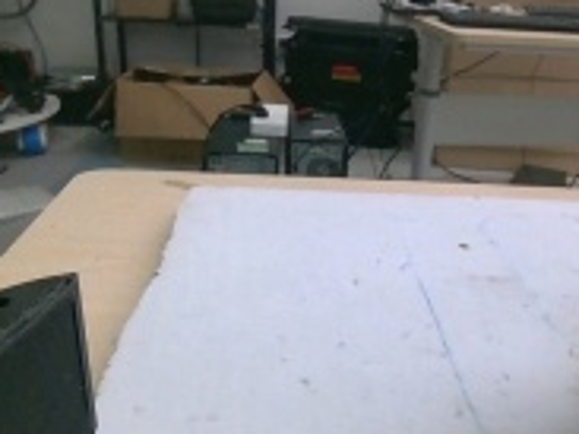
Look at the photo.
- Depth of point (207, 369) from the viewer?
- 270 millimetres
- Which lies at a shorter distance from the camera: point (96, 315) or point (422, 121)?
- point (96, 315)
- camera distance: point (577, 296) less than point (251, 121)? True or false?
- true
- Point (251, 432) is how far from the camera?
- 234 millimetres
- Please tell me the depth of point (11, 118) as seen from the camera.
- 2740 millimetres
